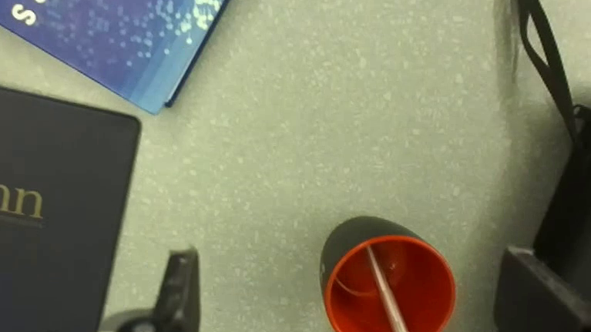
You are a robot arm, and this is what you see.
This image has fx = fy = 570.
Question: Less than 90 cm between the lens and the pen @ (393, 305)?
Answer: yes

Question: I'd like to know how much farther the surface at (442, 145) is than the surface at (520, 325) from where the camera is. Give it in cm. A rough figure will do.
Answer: 32 cm

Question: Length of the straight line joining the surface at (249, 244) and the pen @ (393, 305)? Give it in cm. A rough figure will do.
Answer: 13 cm

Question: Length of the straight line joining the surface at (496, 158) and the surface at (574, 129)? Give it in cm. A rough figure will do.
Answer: 6 cm

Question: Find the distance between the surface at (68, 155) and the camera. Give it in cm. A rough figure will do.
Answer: 43 cm

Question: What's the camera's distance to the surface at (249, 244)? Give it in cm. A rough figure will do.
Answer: 47 cm

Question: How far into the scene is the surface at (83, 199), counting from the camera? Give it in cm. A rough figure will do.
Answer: 44 cm

